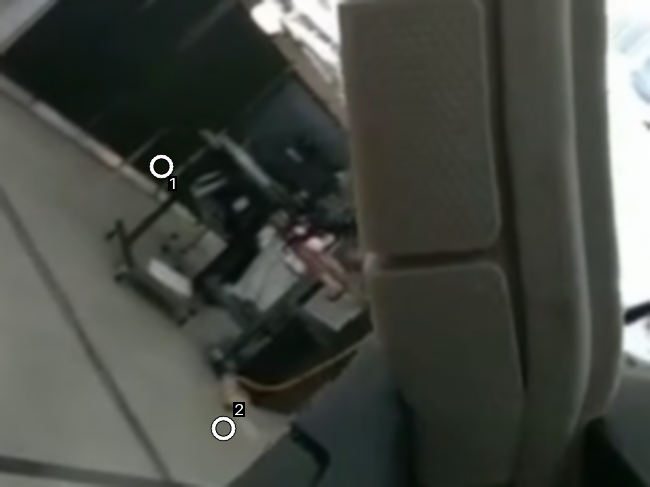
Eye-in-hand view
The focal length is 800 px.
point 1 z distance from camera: 4.90 meters
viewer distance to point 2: 3.81 meters
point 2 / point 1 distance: 1.79 meters
